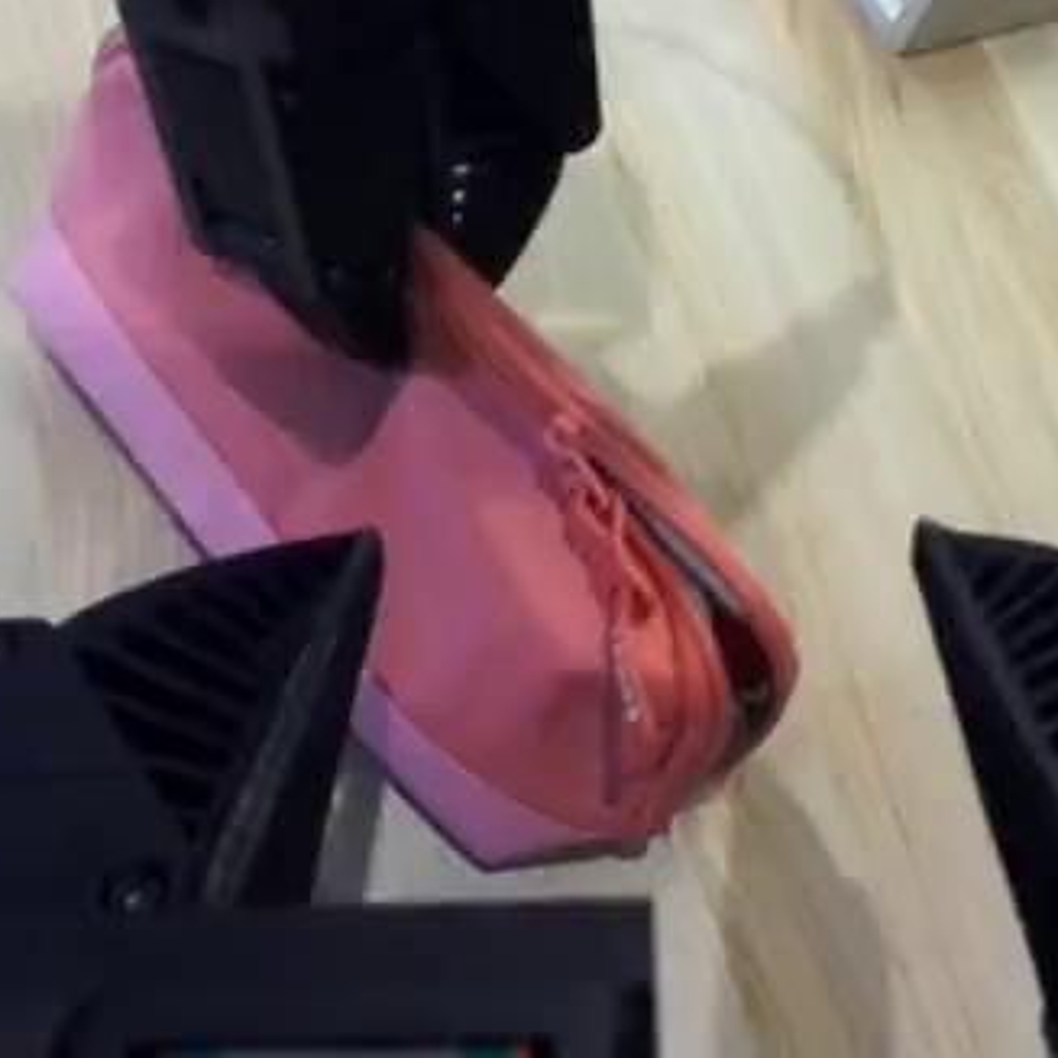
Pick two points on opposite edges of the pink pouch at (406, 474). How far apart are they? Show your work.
Real size ≈ 21.1 cm
Opposite edges: (90, 90), (680, 808)
Apparent size = √((680 − 90)² + (808 − 90)²) = 929 px
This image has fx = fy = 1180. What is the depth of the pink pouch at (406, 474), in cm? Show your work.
Distance from the camera = focal length × real size ÷ apparent size = 1180 × 21.1 ÷ 929 = 26.8 cm
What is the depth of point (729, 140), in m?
0.423
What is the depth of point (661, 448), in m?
0.363
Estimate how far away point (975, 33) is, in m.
0.477
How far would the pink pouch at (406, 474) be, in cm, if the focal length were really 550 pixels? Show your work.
Distance from the camera = focal length × real size ÷ apparent size = 550 × 21.1 ÷ 929 = 12.5 cm
